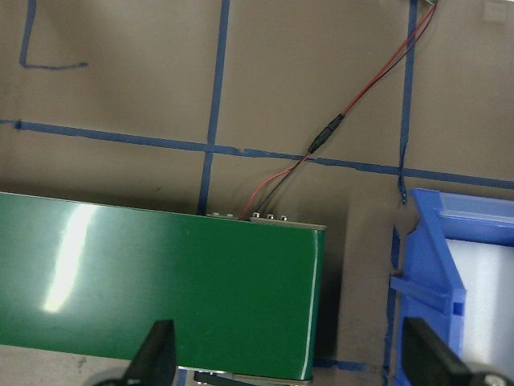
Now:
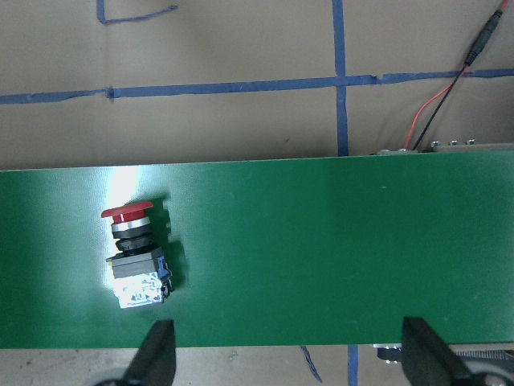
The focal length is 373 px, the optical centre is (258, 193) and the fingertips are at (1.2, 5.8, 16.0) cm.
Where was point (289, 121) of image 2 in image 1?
[162, 174]
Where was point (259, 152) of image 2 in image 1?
[132, 195]
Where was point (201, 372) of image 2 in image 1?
[52, 372]
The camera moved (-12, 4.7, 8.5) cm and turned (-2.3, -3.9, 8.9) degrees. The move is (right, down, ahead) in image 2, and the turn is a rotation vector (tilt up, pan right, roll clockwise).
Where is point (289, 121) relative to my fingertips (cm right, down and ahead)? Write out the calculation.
In image 1: (162, 174)
Lens distortion: small
With the camera's turn undone = (162, 174) rotated by (2.3, 3.9, -8.9) degrees = (185, 172)
Parallax in x = 185 − 289 = -104 px
Pixels from centre = 185 − 258 = -73 px
Depth = (focal length × move right − pixels from centre × move ahead) ÷ parallax = (373 × (-12) − (-73) × 8.5) ÷ (-104) = (-4476 − (-620.5)) ÷ (-104) = -3855.5 ÷ (-104) = 37.1 cm
Right of the camera = (x − centre x) × depth ÷ focal length = (289 − 258) × 37.1 ÷ 373 = 3.1 cm
Down from the camera = (y − centre y) × depth ÷ focal length = (121 − 193) × 37.1 ÷ 373 = -7.2 cm
Offset = (right, down, depth) − fingertips = (3.1, -7.2, 37.1) − (1.2, 5.8, 16.0) = (1.9, -13.0, 21.1) cm
Between the fingers? no
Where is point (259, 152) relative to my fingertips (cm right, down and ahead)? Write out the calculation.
In image 1: (132, 195)
Lens distortion: small
With the camera's turn undone = (132, 195) rotated by (2.3, 3.9, -8.9) degrees = (160, 197)
Parallax in x = 160 − 259 = -99 px
Pixels from centre = 160 − 258 = -98 px
Depth = (focal length × move right − pixels from centre × move ahead) ÷ parallax = (373 × (-12) − (-98) × 8.5) ÷ (-99) = (-4476 − (-833)) ÷ (-99) = -3643 ÷ (-99) = 36.8 cm
Right of the camera = (x − centre x) × depth ÷ focal length = (259 − 258) × 36.8 ÷ 373 = 0.1 cm
Down from the camera = (y − centre y) × depth ÷ focal length = (152 − 193) × 36.8 ÷ 373 = -4.0 cm
Offset = (right, down, depth) − fingertips = (0.1, -4.0, 36.8) − (1.2, 5.8, 16.0) = (-1.1, -9.8, 20.8) cm
Between the fingers? no
